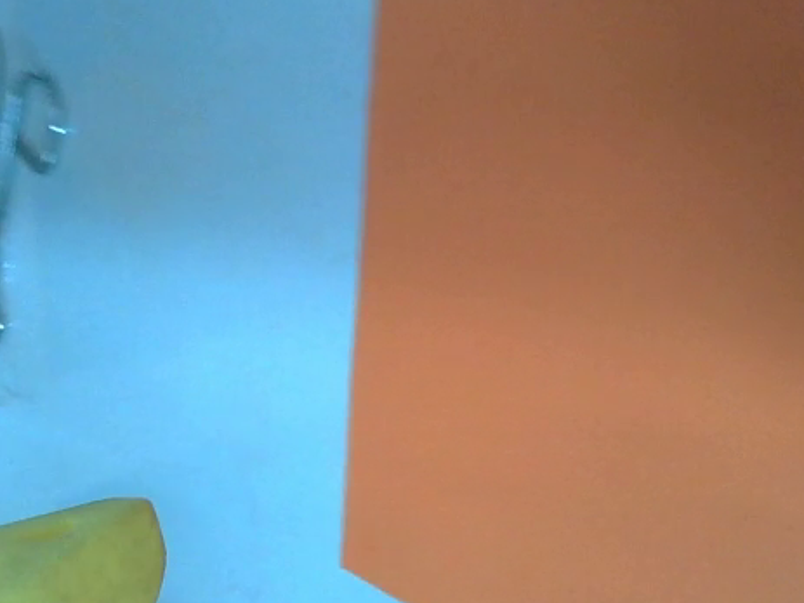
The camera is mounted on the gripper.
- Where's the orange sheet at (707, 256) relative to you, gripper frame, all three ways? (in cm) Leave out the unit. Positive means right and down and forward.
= [+4.9, -0.8, +7.7]
